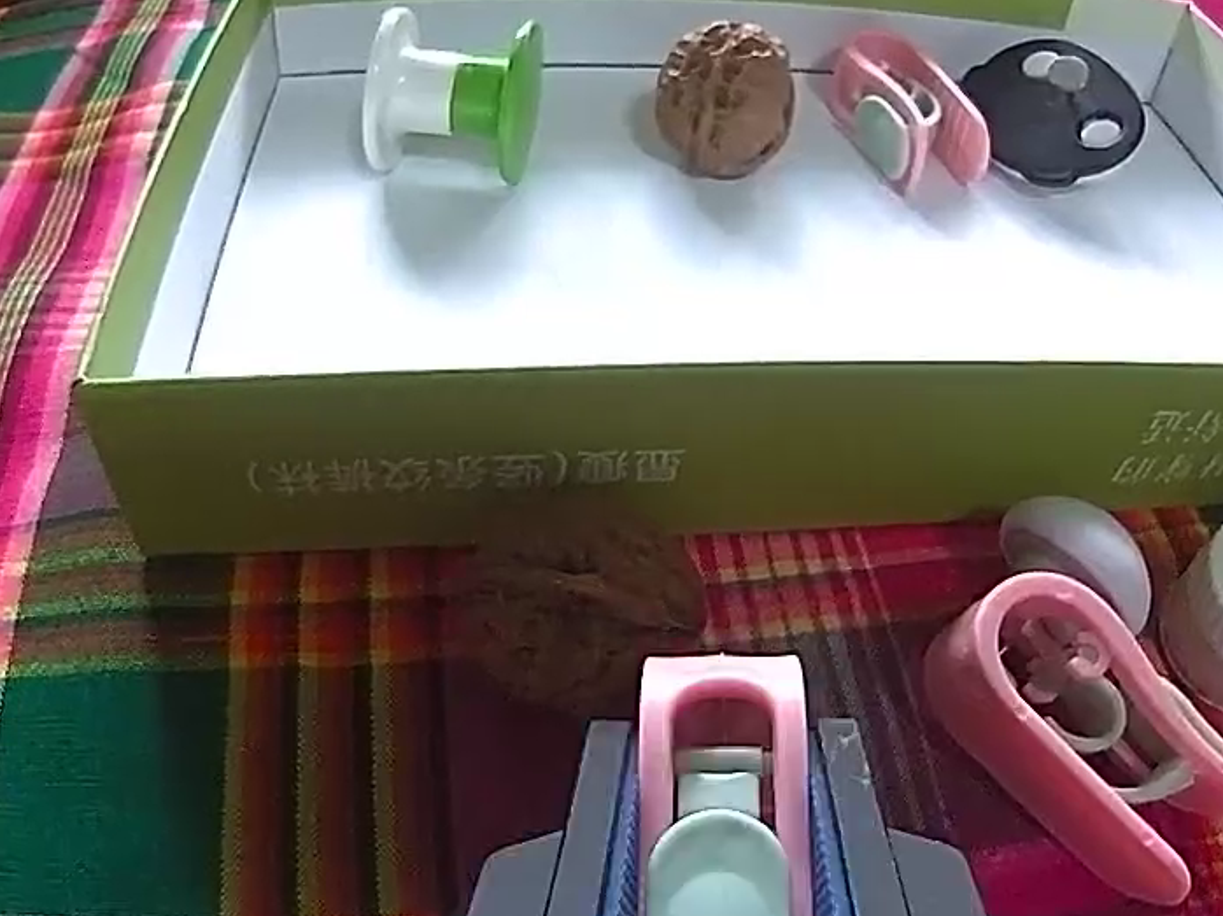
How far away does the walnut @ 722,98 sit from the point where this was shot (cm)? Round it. 21 cm
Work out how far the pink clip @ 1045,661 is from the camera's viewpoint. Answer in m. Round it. 0.14 m
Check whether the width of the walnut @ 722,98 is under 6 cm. yes
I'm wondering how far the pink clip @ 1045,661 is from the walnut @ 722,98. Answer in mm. 129 mm
